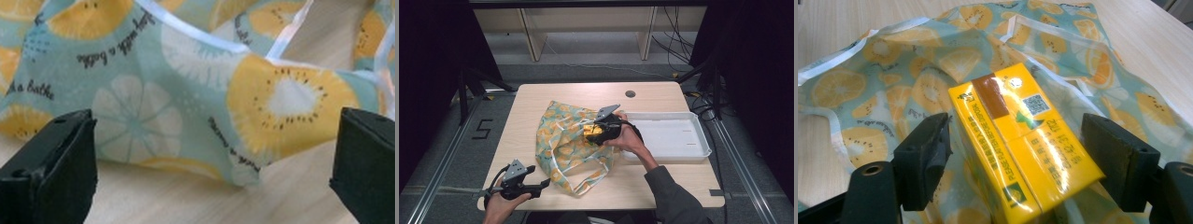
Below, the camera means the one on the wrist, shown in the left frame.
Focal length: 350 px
Find the distance between point (63, 172) and the camera.
Answer: about 3.0 inches
How much distance separates the camera from point (99, 170)?
Answer: about 6.5 inches
Point (135, 101) — depth?
Answer: about 5.7 inches
Quick one: depth of point (322, 88)?
Answer: about 4.8 inches
Work out whether point (341, 217) or point (272, 74) is the more distant one.
Answer: point (341, 217)
How much distance separates the camera from point (307, 218)?
Answer: about 6.4 inches
